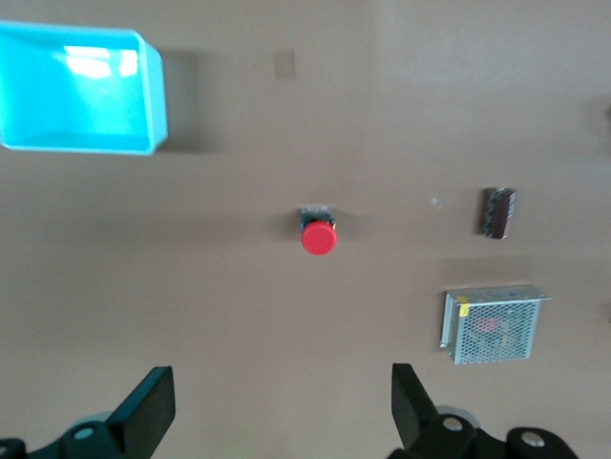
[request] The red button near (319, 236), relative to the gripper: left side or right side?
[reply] right
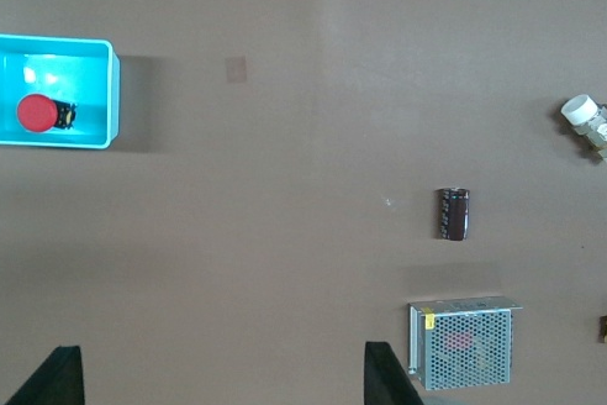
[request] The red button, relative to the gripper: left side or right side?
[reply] left
